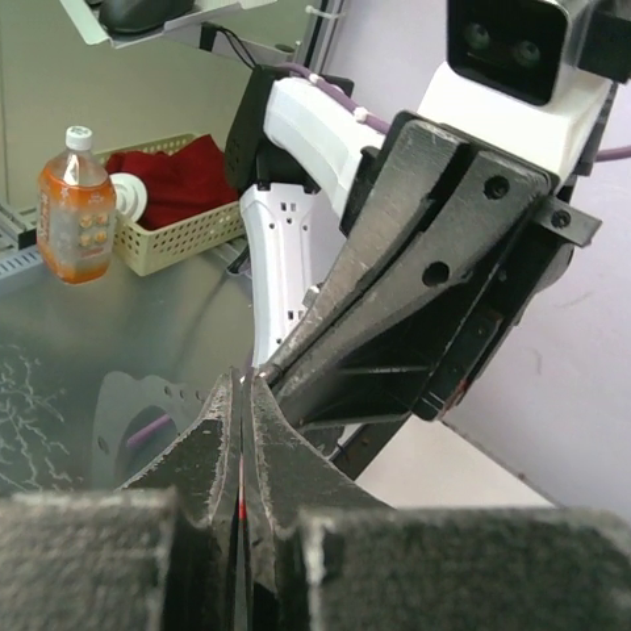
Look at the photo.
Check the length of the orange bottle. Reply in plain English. around 19.9 cm
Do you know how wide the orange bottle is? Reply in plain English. Something like 9.3 cm.
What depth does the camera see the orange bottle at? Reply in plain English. 67.2 cm, roughly.
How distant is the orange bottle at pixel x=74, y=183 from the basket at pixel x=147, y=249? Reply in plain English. Close to 14.0 cm.
